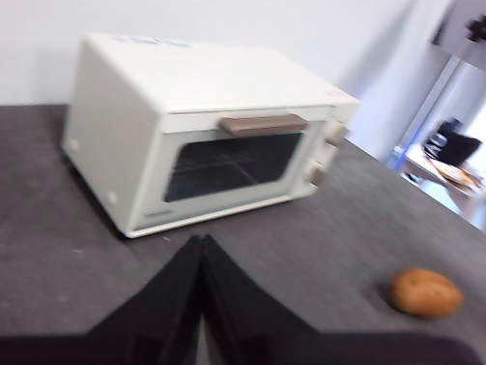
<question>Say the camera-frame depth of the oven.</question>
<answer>49.9 cm</answer>
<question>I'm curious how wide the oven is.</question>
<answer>26.7 cm</answer>
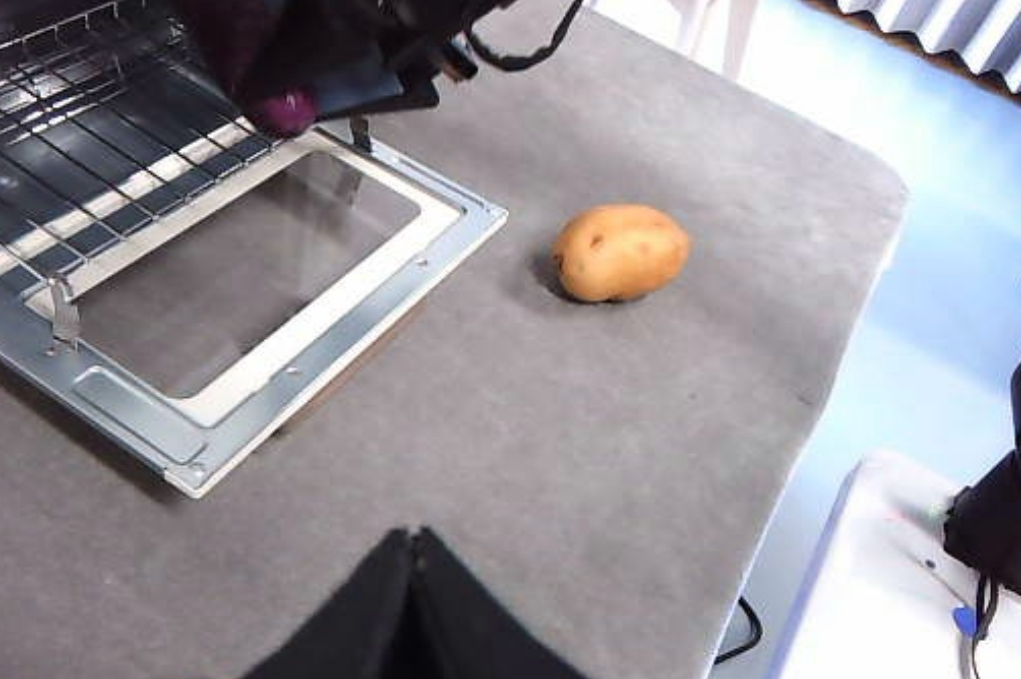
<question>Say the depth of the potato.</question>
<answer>58.2 cm</answer>
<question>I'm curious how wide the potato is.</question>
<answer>6.2 cm</answer>
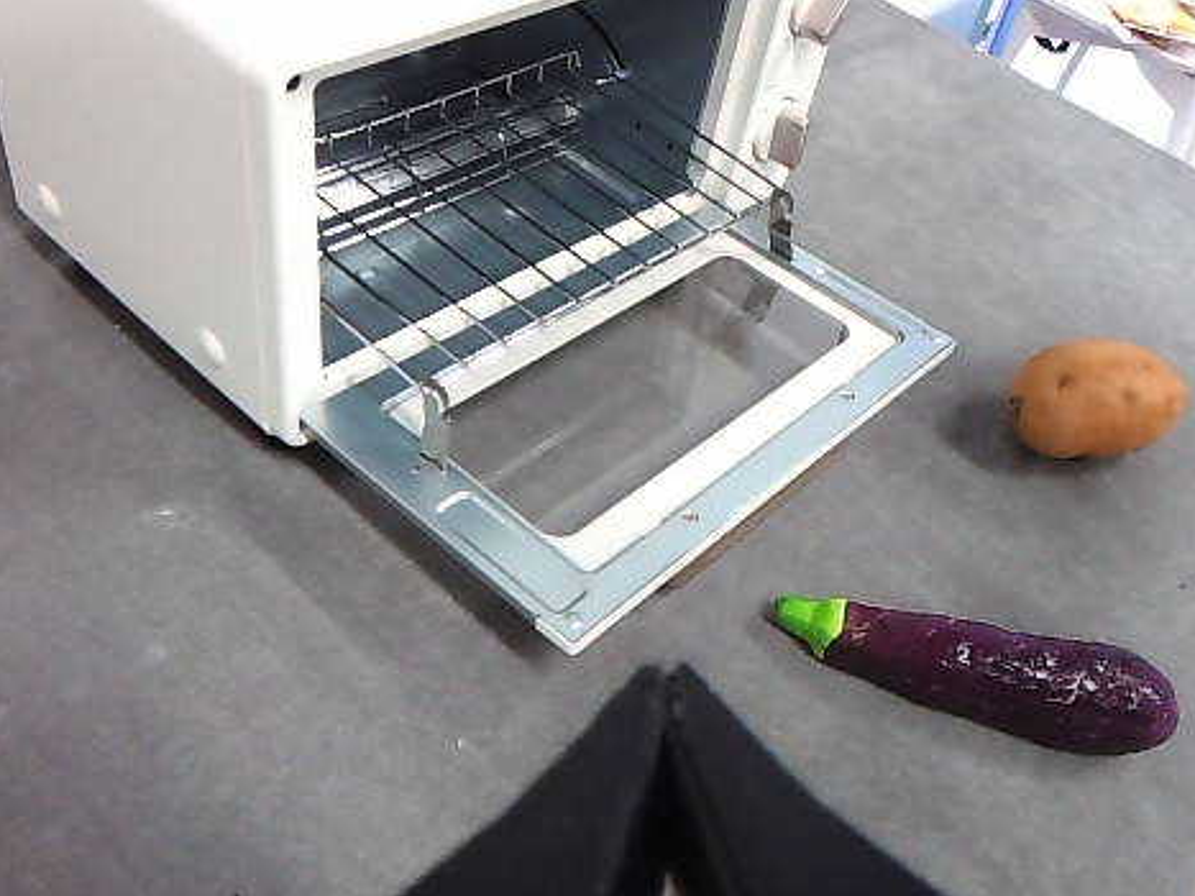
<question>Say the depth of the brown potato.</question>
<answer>58.8 cm</answer>
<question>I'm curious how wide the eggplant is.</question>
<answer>3.9 cm</answer>
